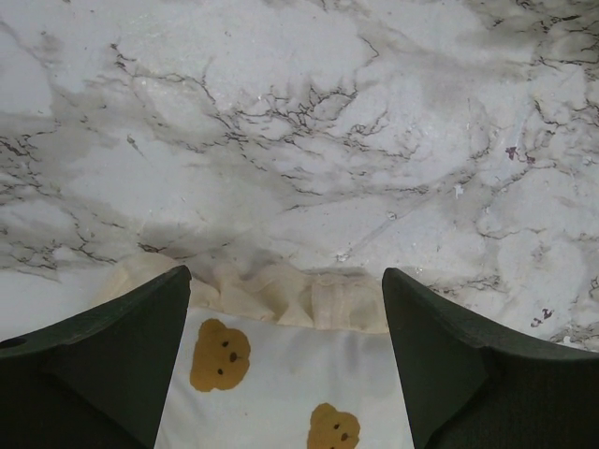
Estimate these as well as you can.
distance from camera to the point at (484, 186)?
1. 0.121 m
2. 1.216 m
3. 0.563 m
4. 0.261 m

4

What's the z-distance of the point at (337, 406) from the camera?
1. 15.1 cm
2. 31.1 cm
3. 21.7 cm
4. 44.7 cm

3

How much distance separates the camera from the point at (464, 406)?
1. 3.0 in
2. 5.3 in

1

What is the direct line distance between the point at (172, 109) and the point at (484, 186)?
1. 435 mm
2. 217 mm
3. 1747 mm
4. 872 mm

2

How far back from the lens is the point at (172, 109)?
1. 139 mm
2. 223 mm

2

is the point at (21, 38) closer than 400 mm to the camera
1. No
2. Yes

2

